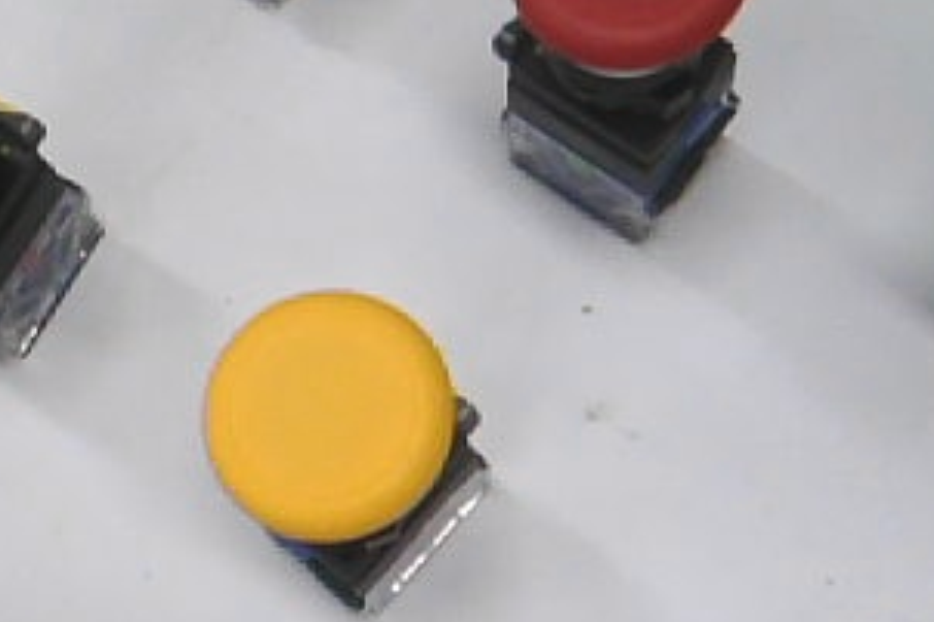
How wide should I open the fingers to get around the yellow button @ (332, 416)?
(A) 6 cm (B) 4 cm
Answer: (B)
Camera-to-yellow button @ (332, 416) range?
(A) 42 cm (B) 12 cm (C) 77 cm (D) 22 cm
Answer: (D)
